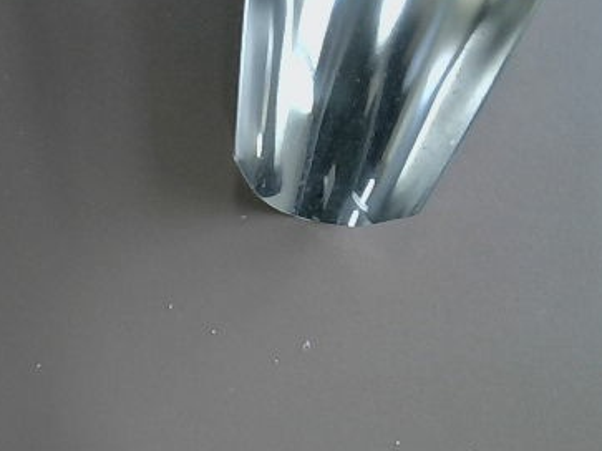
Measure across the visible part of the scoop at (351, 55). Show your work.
Physical size ≈ 8.8 cm
Edges: (241, 49), (502, 65)
Size in pixels = √((502 − 241)² + (65 − 49)²) = 261 px
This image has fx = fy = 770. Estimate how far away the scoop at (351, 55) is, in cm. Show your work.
Distance from the camera = focal length × physical size / size in pixels = 770 × 8.8 / 261 = 26.0 cm
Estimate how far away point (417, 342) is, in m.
0.297
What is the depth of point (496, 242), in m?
0.295
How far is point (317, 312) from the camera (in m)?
0.293
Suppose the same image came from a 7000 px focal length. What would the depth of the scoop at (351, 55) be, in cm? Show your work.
Distance from the camera = focal length × physical size / size in pixels = 7000 × 8.8 / 261 = 236.0 cm
